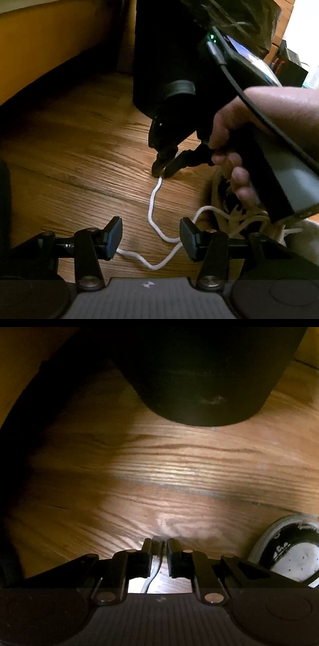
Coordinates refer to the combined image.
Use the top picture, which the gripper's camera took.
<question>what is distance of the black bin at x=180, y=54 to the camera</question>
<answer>Around 29.5 cm.</answer>
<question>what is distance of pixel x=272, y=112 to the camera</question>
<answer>Around 10.9 cm.</answer>
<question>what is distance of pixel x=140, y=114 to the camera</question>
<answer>Around 40.9 cm.</answer>
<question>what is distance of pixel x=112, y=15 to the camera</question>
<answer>Around 41.7 cm.</answer>
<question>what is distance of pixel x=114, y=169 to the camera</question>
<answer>Around 28.4 cm.</answer>
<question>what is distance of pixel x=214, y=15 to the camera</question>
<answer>Around 21.7 cm.</answer>
